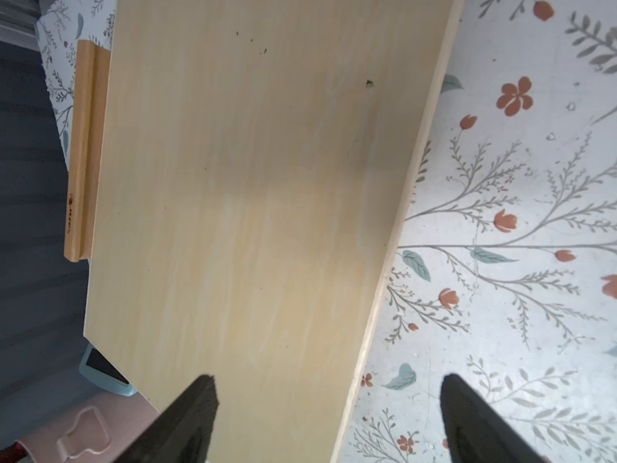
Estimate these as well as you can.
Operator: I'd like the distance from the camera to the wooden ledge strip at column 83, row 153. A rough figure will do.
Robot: 28 centimetres
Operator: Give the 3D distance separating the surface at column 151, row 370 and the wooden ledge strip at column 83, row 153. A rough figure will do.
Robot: 20 centimetres
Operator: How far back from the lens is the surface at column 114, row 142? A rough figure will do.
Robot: 27 centimetres
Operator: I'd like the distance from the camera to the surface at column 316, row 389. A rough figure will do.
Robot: 16 centimetres
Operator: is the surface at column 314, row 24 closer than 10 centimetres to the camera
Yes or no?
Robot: No
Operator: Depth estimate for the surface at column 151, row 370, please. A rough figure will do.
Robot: 25 centimetres
